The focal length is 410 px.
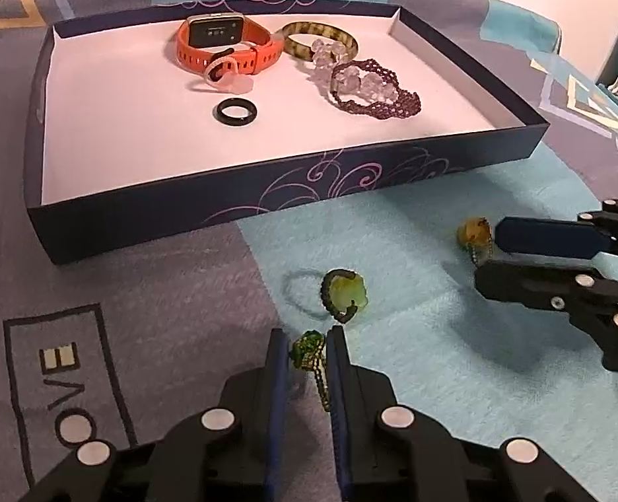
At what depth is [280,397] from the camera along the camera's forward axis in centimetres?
9.1

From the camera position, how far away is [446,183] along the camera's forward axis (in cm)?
21.5

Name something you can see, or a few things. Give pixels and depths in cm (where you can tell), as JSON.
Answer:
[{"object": "black ring", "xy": [236, 112]}, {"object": "orange watch", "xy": [230, 48]}, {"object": "dark blue tray", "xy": [236, 200], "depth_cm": 15.8}, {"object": "amber pendant", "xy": [474, 231], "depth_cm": 18.4}]

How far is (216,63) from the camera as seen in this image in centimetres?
21.9

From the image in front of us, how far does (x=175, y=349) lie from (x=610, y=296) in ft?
0.501

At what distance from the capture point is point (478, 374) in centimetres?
14.7

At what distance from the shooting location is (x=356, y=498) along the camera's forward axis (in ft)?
0.219

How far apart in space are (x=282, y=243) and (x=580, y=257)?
0.472ft

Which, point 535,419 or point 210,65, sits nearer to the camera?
point 535,419

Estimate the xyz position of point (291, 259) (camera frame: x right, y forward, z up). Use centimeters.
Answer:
(-0.7, 16.4, -0.3)

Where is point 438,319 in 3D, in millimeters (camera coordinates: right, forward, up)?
(53, 159, -28)

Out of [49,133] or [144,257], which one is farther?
[49,133]

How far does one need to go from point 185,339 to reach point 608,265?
9.52 inches

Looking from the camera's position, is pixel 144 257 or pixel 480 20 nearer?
pixel 144 257

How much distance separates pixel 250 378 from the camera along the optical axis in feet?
0.317

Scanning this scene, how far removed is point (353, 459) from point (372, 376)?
27 mm

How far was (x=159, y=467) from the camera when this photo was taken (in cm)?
6.2

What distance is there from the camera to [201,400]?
0.122m
